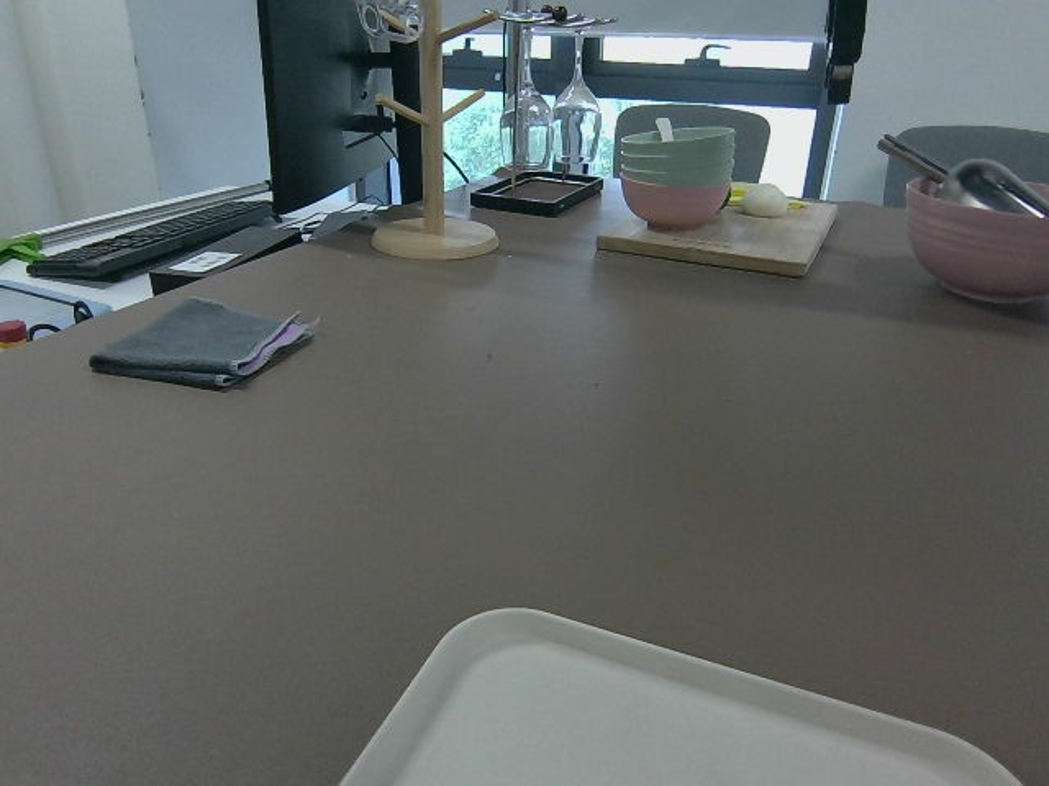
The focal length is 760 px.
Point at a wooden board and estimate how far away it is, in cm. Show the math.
Position in the image: (781, 246)
Opposite edges: (597, 239), (823, 239)
Apparent span = 823 − 597 = 226 px
Actual span ≈ 26.4 cm
Depth = focal length × actual span / apparent span = 760 × 26.4 / 226 = 88.8 cm
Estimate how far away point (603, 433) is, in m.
0.498
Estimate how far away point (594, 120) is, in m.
1.217
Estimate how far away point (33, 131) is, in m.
2.238
